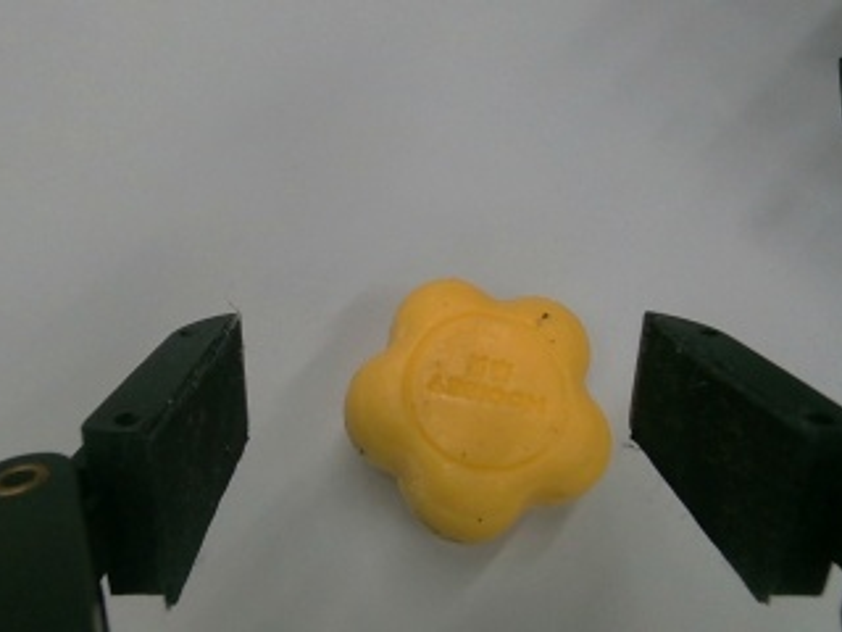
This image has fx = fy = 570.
Any idea how wide the yellow soap is, in centimetres? Round it.
about 6 cm
